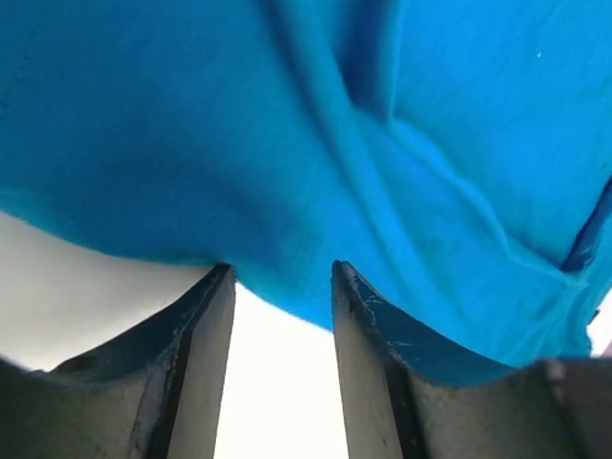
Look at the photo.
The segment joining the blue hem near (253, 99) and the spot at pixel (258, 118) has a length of 0.2 in.
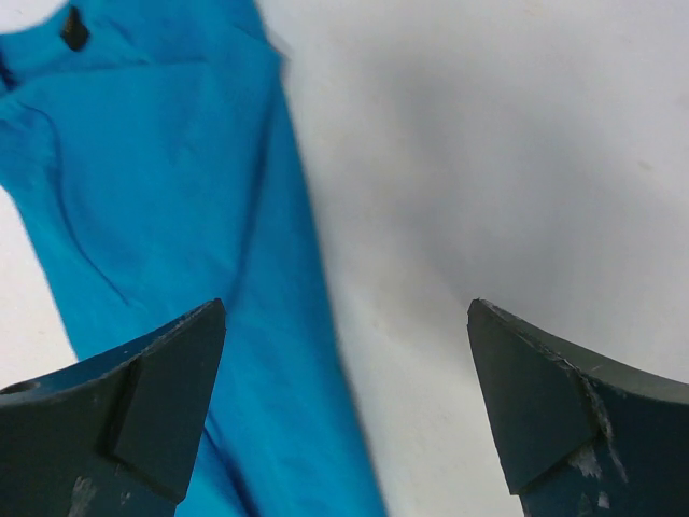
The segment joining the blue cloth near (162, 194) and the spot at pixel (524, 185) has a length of 7.1 in.
